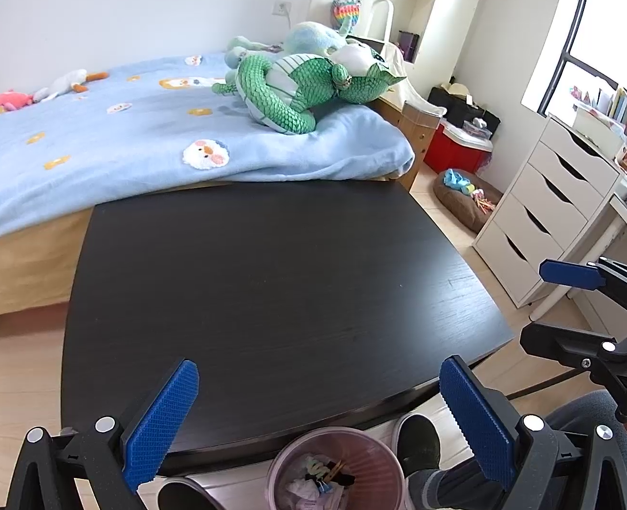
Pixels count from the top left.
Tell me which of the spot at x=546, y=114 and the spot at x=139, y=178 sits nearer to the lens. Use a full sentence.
Measured from the camera, the closer of the spot at x=546, y=114 and the spot at x=139, y=178 is the spot at x=139, y=178.
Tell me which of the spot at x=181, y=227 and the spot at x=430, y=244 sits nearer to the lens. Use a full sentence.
Measured from the camera, the closer of the spot at x=181, y=227 and the spot at x=430, y=244 is the spot at x=181, y=227.
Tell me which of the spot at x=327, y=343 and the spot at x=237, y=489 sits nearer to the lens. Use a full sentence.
Measured from the camera, the closer of the spot at x=327, y=343 and the spot at x=237, y=489 is the spot at x=327, y=343.
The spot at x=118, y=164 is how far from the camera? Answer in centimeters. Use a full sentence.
Along the camera's viewing axis, the spot at x=118, y=164 is 41.3 centimetres out.
